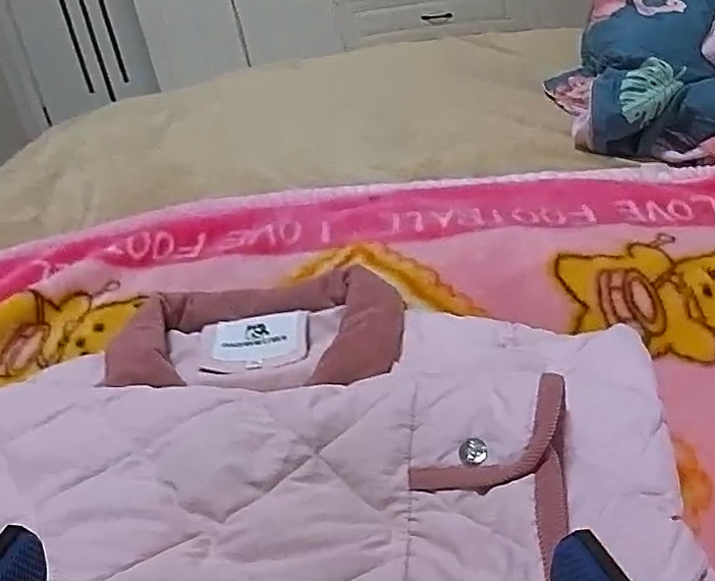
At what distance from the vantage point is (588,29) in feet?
3.177

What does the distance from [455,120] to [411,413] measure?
76.8 centimetres

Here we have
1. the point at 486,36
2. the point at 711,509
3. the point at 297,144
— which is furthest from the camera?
the point at 486,36

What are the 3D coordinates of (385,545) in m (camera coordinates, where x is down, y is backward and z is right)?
(0.120, -0.277, 0.015)

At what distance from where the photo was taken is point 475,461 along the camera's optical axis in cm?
29.8

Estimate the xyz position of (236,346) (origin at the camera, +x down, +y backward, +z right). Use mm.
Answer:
(44, -498, -98)

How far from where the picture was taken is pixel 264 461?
1.053 feet

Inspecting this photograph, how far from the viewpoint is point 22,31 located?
2828mm

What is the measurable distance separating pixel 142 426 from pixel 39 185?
36.92 inches

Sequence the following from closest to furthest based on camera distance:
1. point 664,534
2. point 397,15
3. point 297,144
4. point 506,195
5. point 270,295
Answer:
point 664,534 → point 270,295 → point 506,195 → point 297,144 → point 397,15

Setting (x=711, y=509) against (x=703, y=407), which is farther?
(x=703, y=407)

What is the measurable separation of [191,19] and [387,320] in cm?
232.8

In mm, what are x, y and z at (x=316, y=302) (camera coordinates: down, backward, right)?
(10, -526, -35)

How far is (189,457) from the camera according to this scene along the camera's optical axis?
0.329m

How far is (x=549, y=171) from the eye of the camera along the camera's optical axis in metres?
0.739

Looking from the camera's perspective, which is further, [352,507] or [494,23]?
[494,23]

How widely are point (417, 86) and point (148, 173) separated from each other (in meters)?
0.551

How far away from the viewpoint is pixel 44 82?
3.011m

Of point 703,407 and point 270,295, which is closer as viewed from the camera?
point 703,407

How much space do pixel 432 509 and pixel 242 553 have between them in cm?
9.5

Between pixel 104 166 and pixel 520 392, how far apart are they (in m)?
1.015

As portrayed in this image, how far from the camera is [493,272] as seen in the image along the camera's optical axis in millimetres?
565

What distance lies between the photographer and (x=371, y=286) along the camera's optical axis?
50.0 cm
